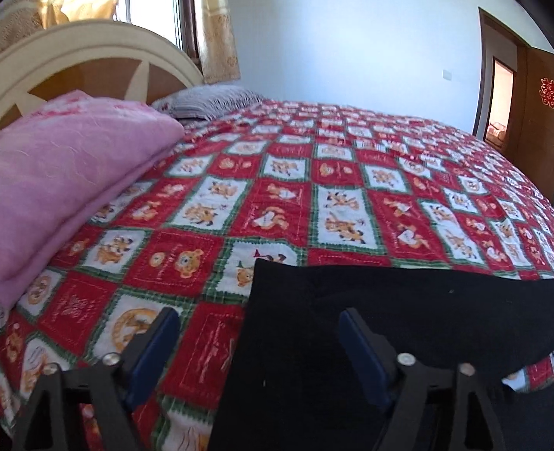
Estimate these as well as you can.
Question: Kindly provide the distance between point 330,417 and point 249,91. [cm]
Answer: 132.8 centimetres.

Question: Is point 330,417 in front of point 286,83, as seen from the camera? (yes/no)
Answer: Yes.

Question: Find out if point 364,271 is farther than 10 centimetres from the camera
(yes/no)
Answer: Yes.

Question: In this picture, how far from the camera is point 108,325? [cm]
Answer: 16.7 centimetres.

Question: Which one is more in the foreground, point 303,152 or point 249,91?
Answer: Point 303,152.

Question: From the camera's point of view, is point 202,123 more than 120 centimetres away? (yes/no)
Answer: No.

Question: How far apart are point 108,325 and point 303,152 in real space, point to point? [cm]
Answer: 46.9 centimetres.

